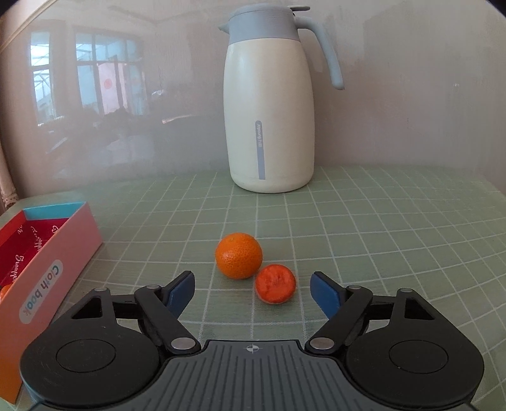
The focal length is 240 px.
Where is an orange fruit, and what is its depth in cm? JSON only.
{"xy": [237, 254], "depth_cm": 18.1}
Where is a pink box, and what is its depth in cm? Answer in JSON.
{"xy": [62, 227], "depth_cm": 18.0}
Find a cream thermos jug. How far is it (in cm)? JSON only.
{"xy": [268, 90], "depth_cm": 25.6}
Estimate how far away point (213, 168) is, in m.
0.443
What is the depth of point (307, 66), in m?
0.263
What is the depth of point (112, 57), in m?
0.327
